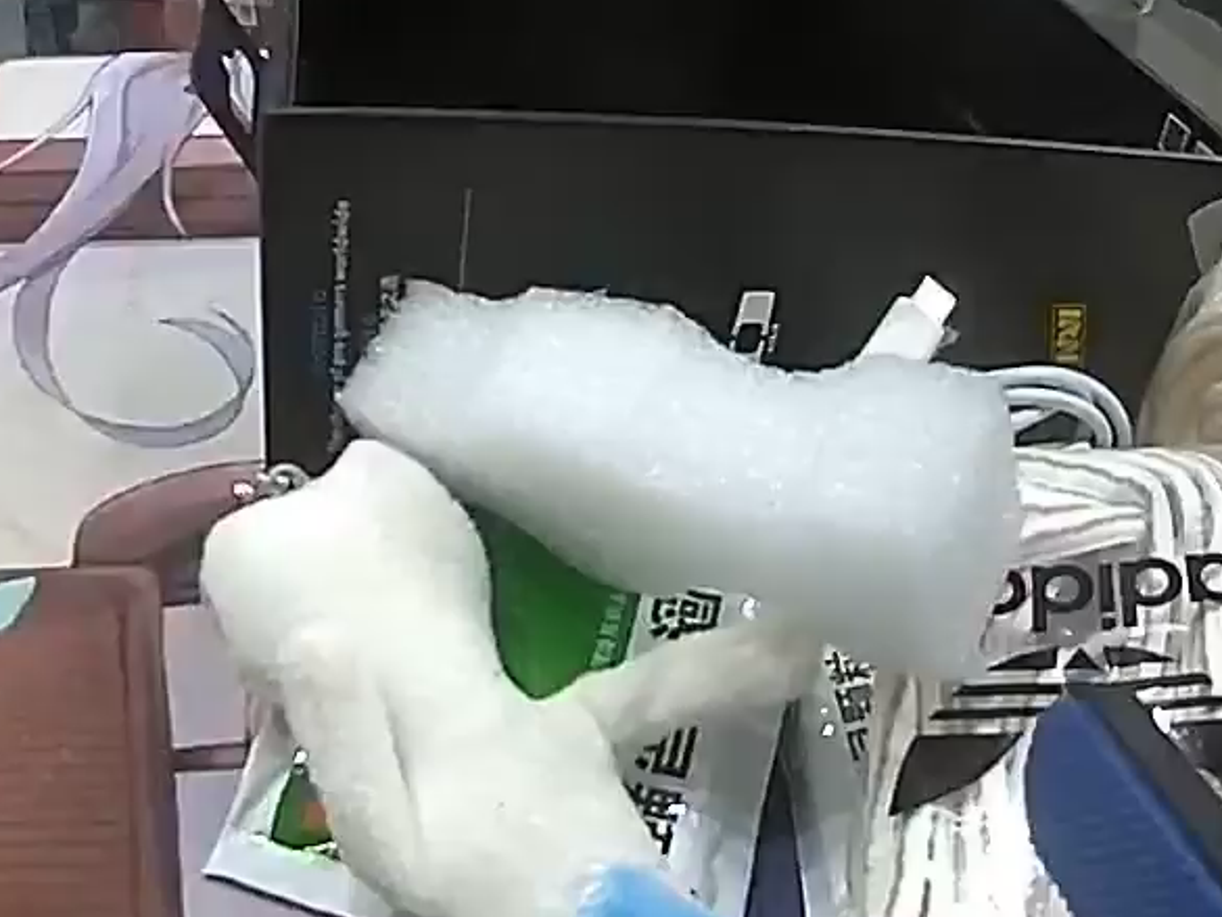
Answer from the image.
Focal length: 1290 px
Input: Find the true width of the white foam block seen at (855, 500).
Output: 3.3 centimeters
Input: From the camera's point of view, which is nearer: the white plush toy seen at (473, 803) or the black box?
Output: The white plush toy is closer to the camera.
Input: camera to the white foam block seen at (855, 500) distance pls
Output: Roughly 13.6 centimeters.
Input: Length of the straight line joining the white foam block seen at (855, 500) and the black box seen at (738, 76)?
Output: roughly 18.6 centimeters
